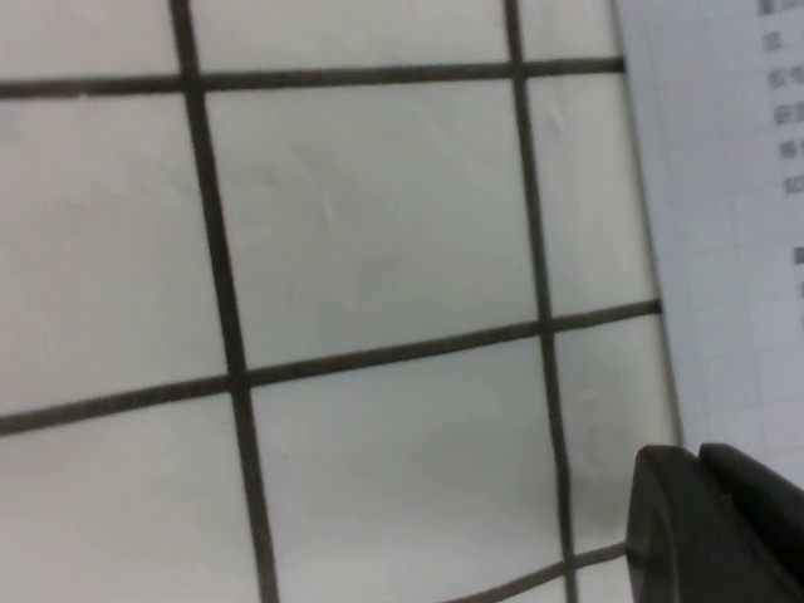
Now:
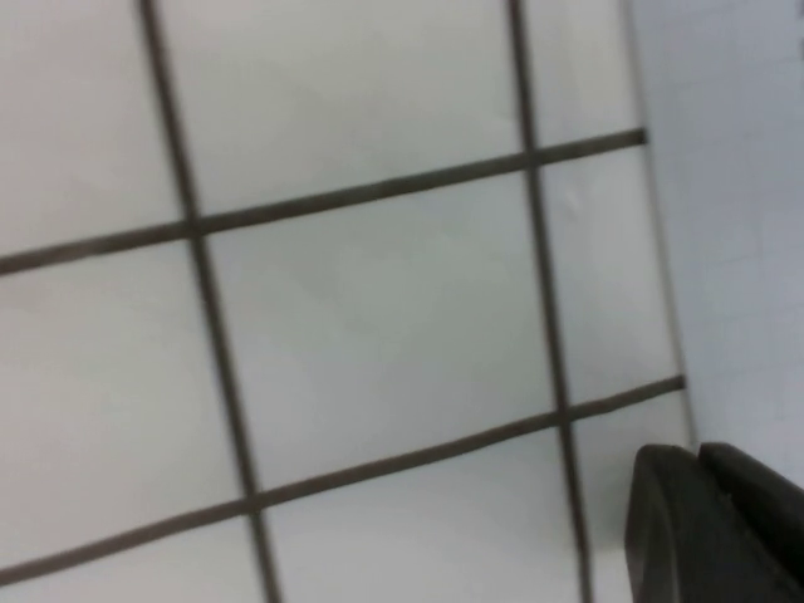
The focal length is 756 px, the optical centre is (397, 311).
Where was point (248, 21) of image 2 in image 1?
out of view
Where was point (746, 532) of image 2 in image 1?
on the gripper
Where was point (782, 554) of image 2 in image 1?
on the gripper
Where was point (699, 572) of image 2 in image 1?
on the gripper
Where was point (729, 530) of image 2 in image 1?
on the gripper
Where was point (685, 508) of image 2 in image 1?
on the gripper
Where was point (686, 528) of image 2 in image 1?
on the gripper
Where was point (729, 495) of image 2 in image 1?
on the gripper
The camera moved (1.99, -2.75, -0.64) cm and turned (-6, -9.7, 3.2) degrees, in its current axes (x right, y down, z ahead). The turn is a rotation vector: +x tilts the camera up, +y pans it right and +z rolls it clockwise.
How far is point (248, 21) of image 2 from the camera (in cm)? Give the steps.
Match in image 1: out of view, so can't triangulate
Estimated depth ≈ 11.6 cm
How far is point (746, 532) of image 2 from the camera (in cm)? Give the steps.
Match in image 1: it moves with the camera, so can't triangulate
Estimated depth ≈ 8.6 cm
